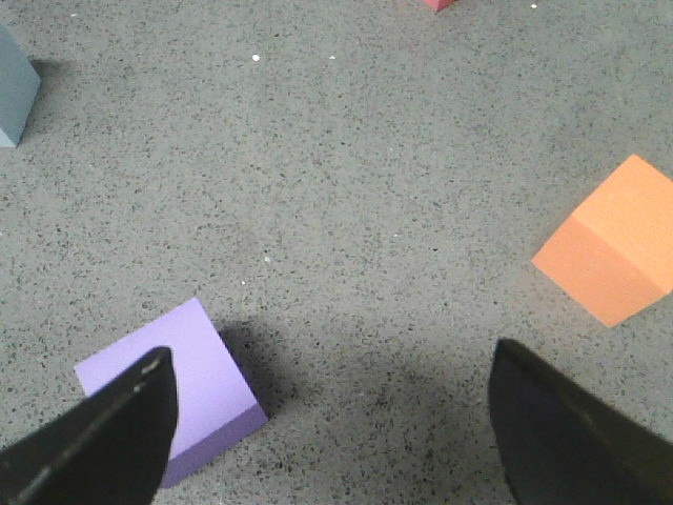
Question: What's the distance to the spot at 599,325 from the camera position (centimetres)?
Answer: Approximately 31.2 centimetres

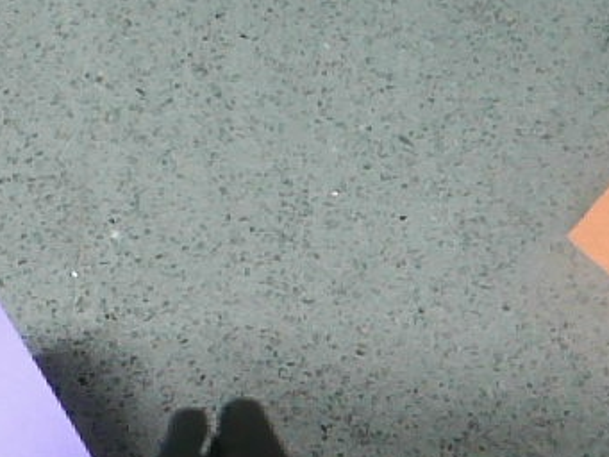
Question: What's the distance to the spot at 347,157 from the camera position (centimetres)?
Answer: Approximately 34.1 centimetres

